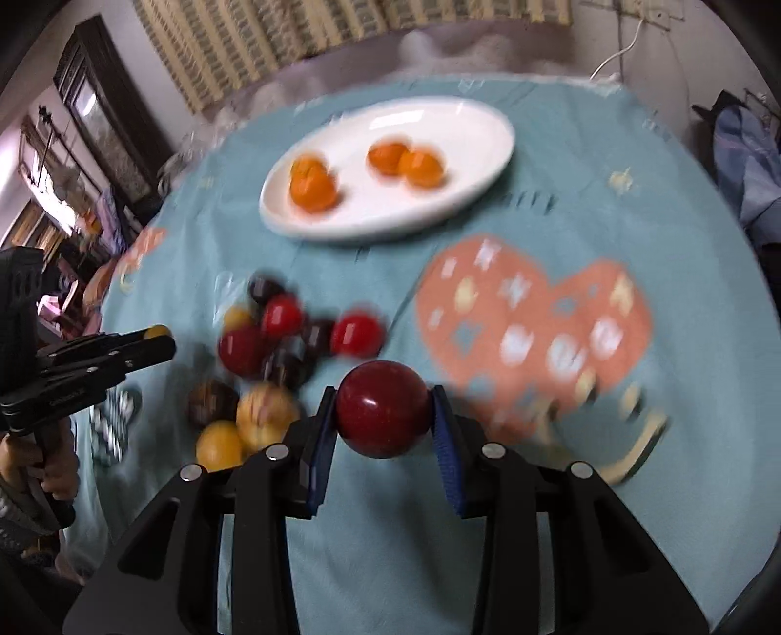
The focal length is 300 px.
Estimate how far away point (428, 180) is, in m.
0.221
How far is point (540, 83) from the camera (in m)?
0.318
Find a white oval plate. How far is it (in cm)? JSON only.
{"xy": [473, 135], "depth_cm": 25.4}
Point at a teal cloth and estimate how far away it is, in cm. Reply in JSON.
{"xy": [386, 559], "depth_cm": 11.3}
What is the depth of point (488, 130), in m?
0.239
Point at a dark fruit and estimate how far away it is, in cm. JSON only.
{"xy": [383, 400], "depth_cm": 9.9}
